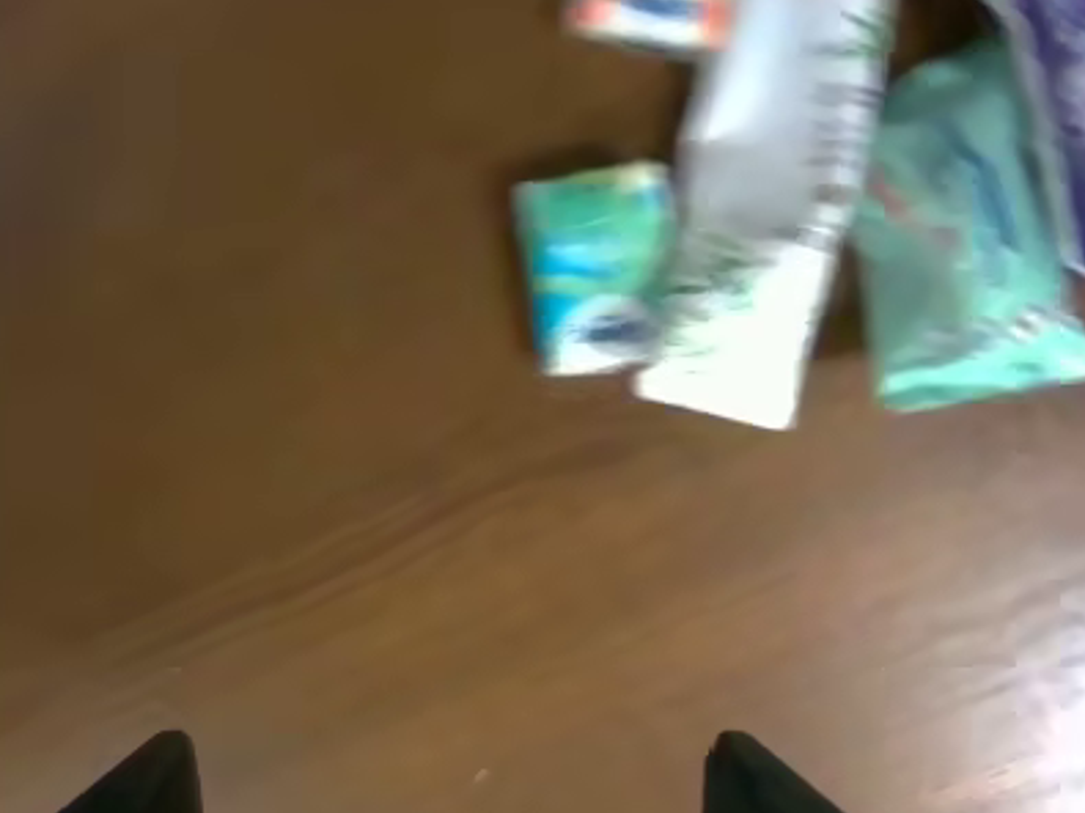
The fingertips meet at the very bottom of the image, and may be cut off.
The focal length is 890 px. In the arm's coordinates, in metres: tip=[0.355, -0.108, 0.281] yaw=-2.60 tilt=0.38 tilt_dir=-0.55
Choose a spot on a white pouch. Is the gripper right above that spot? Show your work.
White pouch: pixel (784, 113)
Where the gripper would land: (567, 477)
Offset right in the picture ≈ 0.077 m
Offset up in the picture ≈ 0.137 m
Picture right, in the arm's axes = (cos(yaw), sin(yaw)) = (cos(-2.60), sin(-2.60)) = (-0.857, -0.516)
Picture up, in the arm's axes = (-sin(yaw), cos(yaw)) = (0.516, -0.857)
Move = offset right * picture right + offset up * picture up = 0.077 * (-0.857, -0.516) + 0.137 * (0.516, -0.857) = (0.005, -0.157) m
New position = tip + move = (0.355, -0.108) + (0.005, -0.157) = (0.360, -0.265) m
Length of the move = sqrt(0.005^2 + (-0.157)^2) = 0.157 m
Lined up (within 0.02 m)? 0.157 >= 0.02, so no
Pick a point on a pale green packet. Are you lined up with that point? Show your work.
Pale green packet: pixel (979, 336)
Where the gripper would land: (567, 477)
Offset right in the picture ≈ 0.143 m
Offset up in the picture ≈ 0.057 m
Picture right, in the arm's axes = (cos(yaw), sin(yaw)) = (cos(-2.60), sin(-2.60)) = (-0.857, -0.516)
Picture up, in the arm's axes = (-sin(yaw), cos(yaw)) = (0.516, -0.857)
Move = offset right * picture right + offset up * picture up = 0.143 * (-0.857, -0.516) + 0.057 * (0.516, -0.857) = (-0.093, -0.123) m
New position = tip + move = (0.355, -0.108) + (-0.093, -0.123) = (0.262, -0.231) m
Length of the move = sqrt((-0.093)^2 + (-0.123)^2) = 0.154 m
Lined up (within 0.02 m)? 0.154 >= 0.02, so no
